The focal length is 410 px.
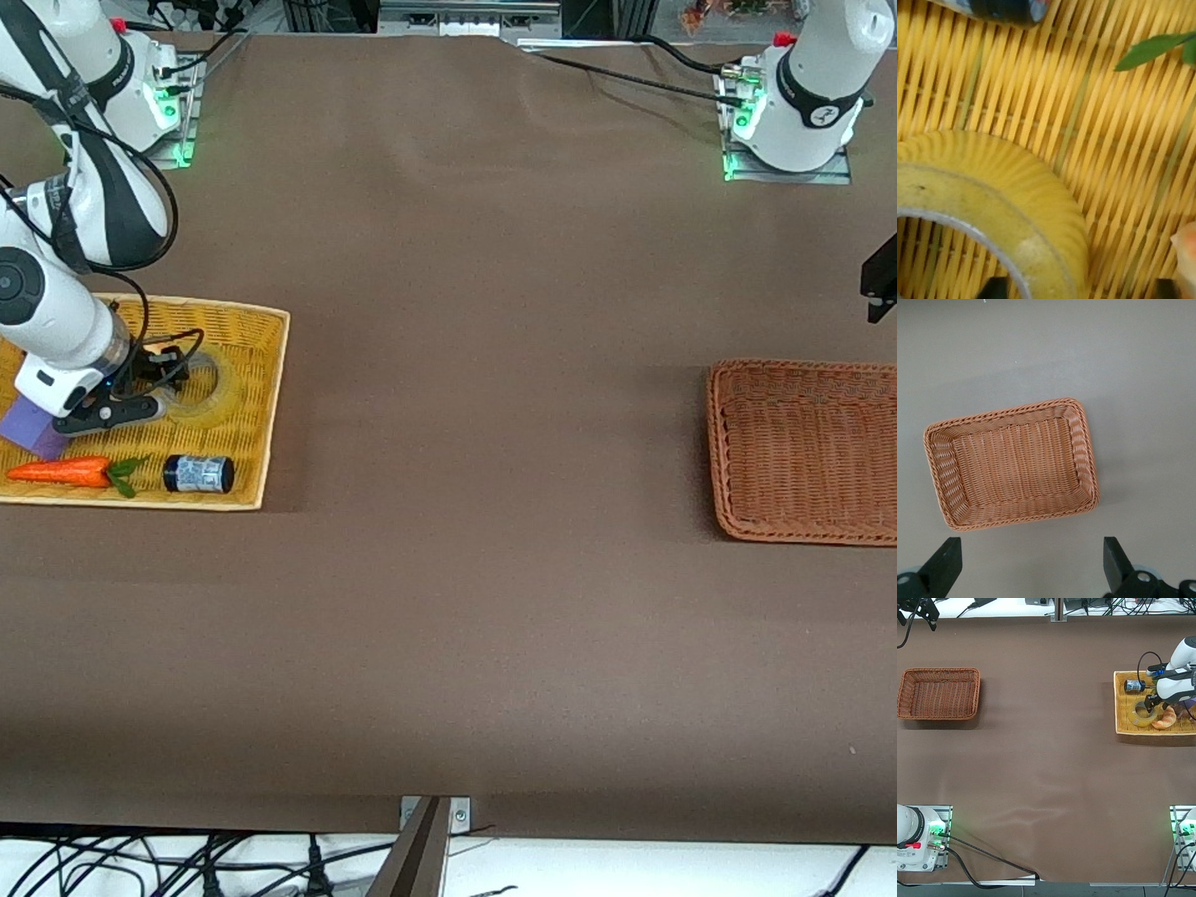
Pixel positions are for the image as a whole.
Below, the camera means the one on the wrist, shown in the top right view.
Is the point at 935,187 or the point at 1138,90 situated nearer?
the point at 935,187

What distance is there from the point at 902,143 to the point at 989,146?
3.5 cm

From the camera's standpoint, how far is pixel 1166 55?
152 mm

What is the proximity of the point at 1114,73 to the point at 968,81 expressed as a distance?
0.197 ft

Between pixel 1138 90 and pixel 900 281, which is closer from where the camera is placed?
pixel 1138 90

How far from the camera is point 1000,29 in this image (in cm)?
16.6

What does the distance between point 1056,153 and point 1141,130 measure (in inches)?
1.47

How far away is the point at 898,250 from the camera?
20.0cm

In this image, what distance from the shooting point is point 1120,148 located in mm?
165

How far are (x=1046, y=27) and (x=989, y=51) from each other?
0.083 ft

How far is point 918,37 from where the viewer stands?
17.2cm

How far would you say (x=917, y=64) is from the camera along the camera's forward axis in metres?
0.174

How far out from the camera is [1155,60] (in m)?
0.154

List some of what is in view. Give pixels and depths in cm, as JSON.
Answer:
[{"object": "tape", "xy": [929, 234], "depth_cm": 19.6}]

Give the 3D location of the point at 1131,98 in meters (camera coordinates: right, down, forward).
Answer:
(0.034, -0.020, 0.160)

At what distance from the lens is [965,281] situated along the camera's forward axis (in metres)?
0.196

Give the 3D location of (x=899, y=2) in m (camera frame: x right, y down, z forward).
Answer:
(-0.057, -0.058, 0.170)

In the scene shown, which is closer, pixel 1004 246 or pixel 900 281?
pixel 1004 246
